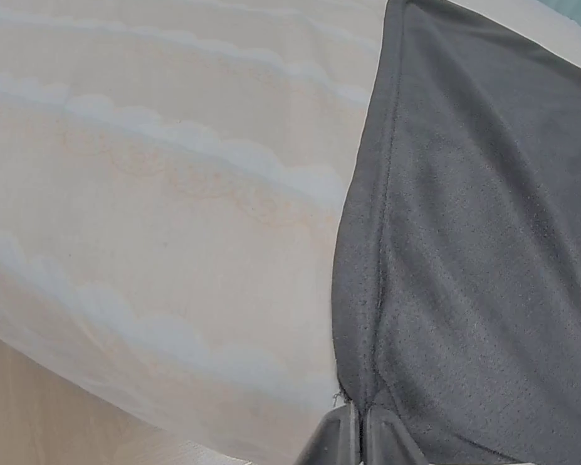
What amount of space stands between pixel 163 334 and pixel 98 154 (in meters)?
0.079

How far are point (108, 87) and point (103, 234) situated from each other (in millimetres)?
85

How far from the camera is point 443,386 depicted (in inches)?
3.49

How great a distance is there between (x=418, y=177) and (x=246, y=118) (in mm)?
83

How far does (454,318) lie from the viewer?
0.330 ft

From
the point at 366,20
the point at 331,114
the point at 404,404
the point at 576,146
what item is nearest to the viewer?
the point at 404,404

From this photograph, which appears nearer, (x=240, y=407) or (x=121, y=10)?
(x=240, y=407)

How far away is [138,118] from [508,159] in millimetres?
182

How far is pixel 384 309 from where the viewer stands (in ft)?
0.338

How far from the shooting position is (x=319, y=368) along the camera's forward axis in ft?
0.319

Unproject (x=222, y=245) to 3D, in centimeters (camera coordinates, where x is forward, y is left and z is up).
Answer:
(11.3, 2.4, -0.4)

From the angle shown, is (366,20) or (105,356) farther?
(366,20)

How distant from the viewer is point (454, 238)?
0.391ft

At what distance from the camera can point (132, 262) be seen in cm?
11.0

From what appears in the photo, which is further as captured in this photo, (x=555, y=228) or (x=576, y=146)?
(x=576, y=146)

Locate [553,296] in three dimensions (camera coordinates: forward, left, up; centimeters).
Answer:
(10.6, -10.9, -2.7)

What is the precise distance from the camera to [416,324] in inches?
3.91

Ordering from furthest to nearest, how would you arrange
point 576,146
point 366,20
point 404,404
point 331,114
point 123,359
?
point 366,20
point 576,146
point 331,114
point 123,359
point 404,404

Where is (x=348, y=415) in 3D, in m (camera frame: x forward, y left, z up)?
(0.078, -0.014, -0.049)

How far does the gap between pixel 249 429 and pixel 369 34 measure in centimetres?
26.5

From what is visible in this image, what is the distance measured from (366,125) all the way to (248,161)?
2.55 inches

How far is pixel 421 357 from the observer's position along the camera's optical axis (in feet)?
0.305

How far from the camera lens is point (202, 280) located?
108mm
